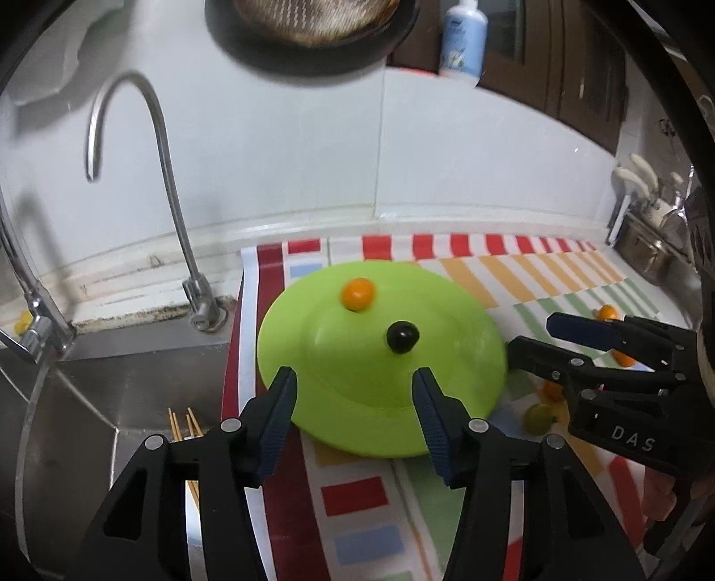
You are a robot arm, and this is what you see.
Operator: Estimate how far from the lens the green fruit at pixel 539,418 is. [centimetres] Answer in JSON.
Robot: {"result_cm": 17}
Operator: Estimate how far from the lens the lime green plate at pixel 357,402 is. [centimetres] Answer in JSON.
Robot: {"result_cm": 20}
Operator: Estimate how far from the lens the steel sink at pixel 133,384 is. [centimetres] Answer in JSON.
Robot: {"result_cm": 26}
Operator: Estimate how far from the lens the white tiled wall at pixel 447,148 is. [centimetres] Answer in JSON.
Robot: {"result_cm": 31}
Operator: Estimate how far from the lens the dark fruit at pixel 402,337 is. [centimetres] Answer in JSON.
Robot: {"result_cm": 22}
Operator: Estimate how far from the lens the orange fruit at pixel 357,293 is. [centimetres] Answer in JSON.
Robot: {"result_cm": 26}
